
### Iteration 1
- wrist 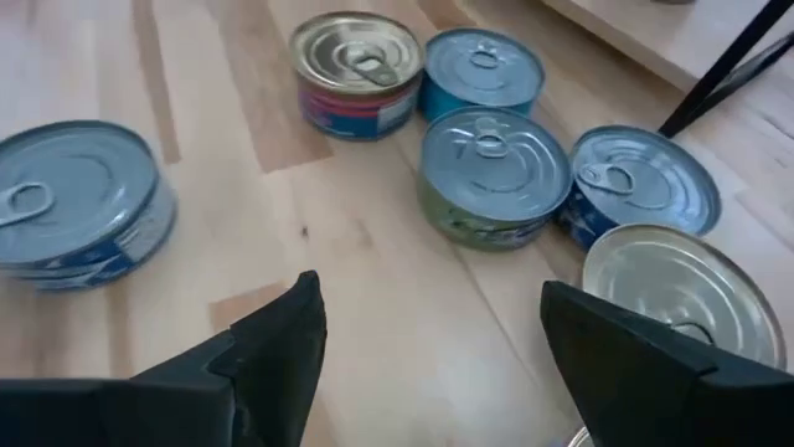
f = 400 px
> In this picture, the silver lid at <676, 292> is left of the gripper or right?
right

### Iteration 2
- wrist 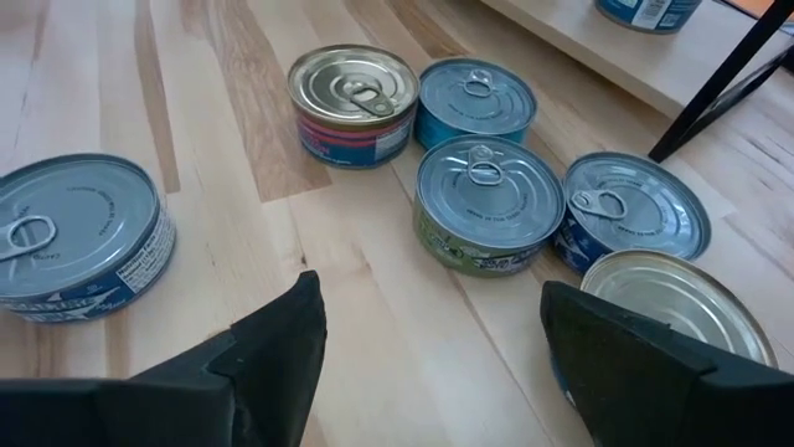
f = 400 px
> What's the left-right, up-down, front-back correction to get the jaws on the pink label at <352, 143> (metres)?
0.042m to the left / 0.016m up / 0.156m forward
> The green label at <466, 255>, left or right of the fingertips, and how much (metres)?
0.022m to the right

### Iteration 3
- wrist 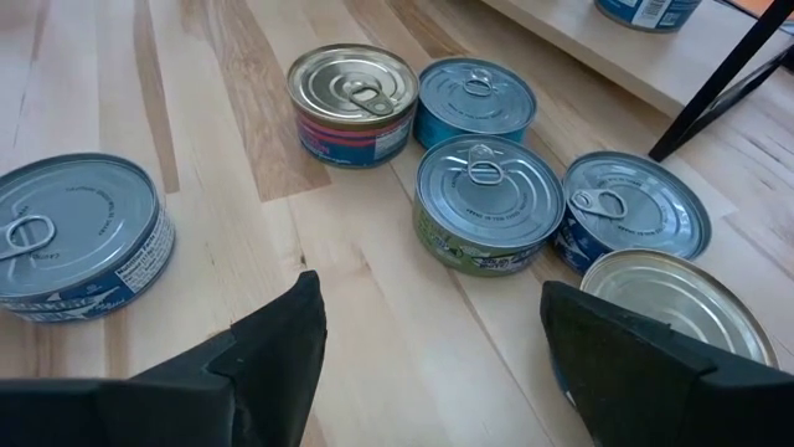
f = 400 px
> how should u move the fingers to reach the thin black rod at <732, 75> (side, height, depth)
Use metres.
0.191m to the right / 0.057m up / 0.165m forward

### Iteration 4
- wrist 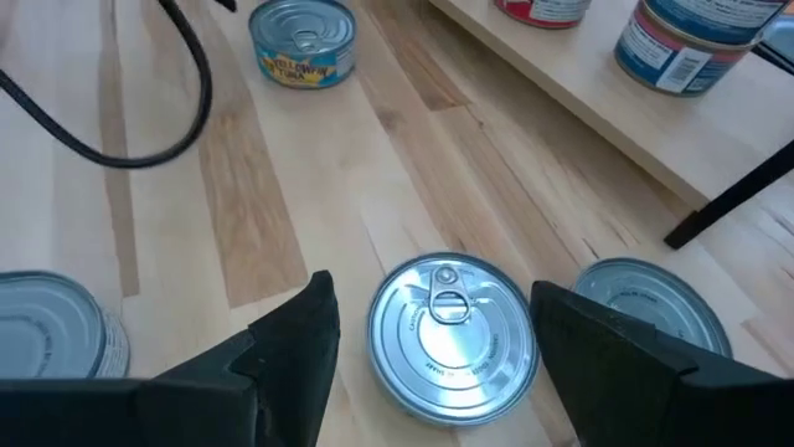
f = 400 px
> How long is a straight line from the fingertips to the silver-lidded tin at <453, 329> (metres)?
0.094m

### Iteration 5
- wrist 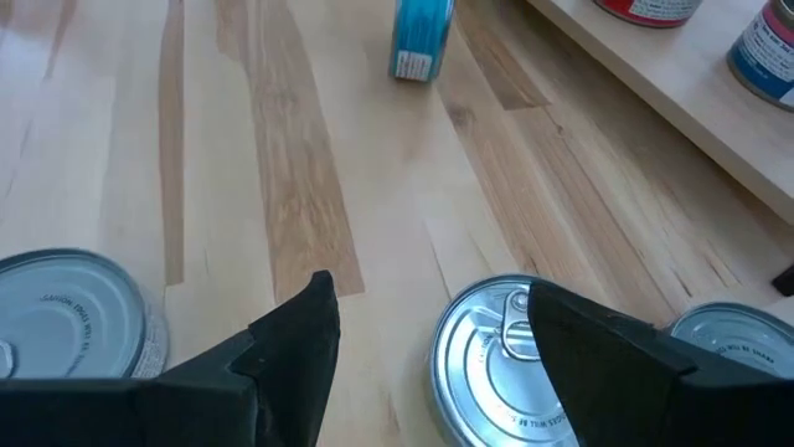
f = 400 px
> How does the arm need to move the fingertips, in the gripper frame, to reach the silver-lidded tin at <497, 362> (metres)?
0.029m to the right / 0.057m down / 0.042m forward
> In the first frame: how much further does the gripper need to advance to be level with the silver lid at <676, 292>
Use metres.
0.060m
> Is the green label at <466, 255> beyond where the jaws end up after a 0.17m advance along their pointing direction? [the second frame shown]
no
